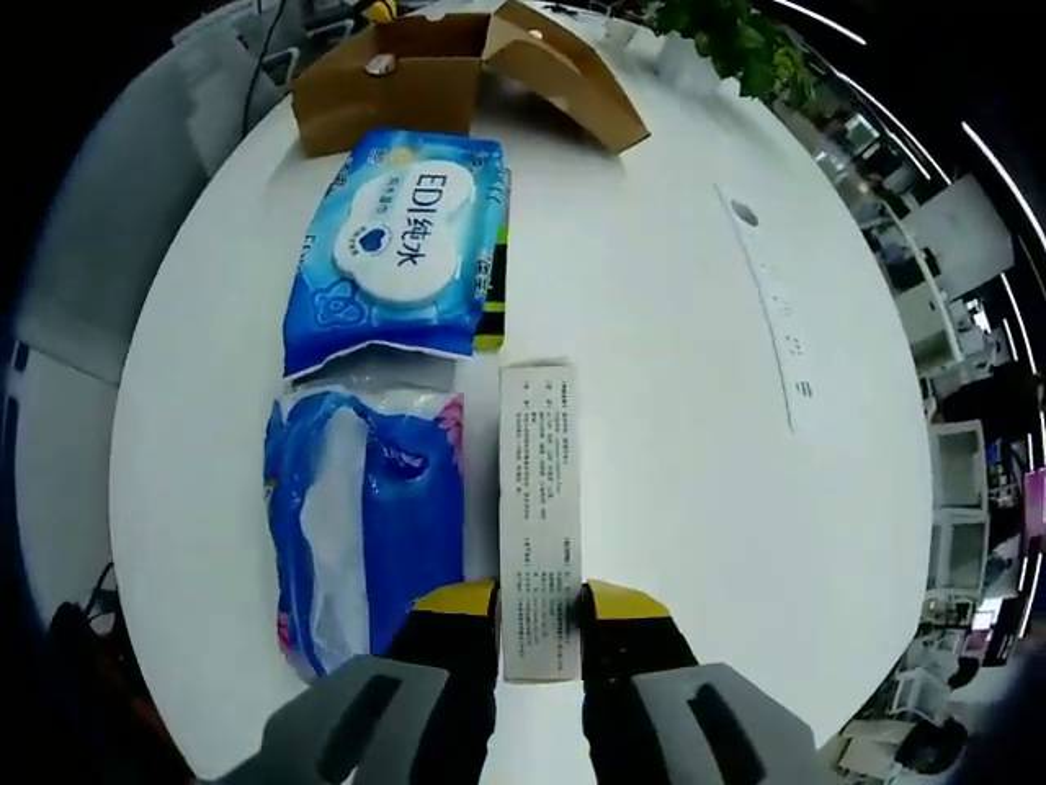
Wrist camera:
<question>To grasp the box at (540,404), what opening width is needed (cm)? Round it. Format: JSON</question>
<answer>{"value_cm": 3}</answer>
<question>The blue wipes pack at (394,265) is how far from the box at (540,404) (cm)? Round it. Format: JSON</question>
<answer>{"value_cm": 11}</answer>
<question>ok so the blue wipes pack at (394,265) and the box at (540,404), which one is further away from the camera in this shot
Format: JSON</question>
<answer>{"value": "blue wipes pack"}</answer>
